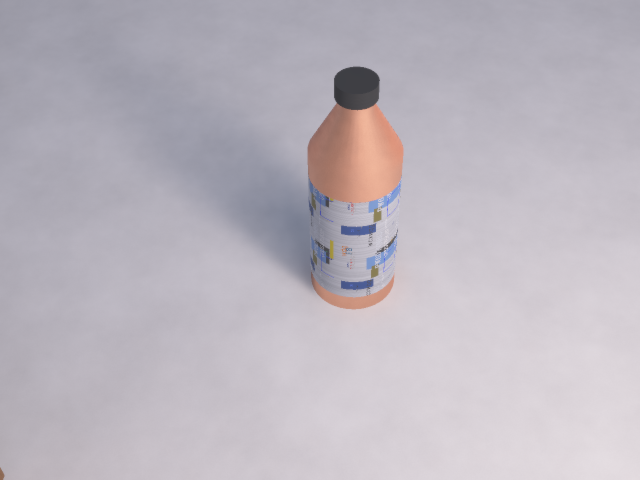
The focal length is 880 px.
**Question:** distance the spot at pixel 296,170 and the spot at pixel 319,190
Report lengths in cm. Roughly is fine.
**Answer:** 19 cm or so.

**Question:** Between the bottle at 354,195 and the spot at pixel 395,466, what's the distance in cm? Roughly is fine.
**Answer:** About 19 cm, straight-line.

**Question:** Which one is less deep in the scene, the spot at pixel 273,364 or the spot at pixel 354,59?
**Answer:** the spot at pixel 273,364

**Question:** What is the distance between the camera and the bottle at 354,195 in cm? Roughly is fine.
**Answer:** Its depth is about 61 cm.

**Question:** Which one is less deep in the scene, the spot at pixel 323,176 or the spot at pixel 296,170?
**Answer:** That would be the spot at pixel 323,176.

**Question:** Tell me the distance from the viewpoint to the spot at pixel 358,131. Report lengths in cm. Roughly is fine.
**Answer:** 59 cm.

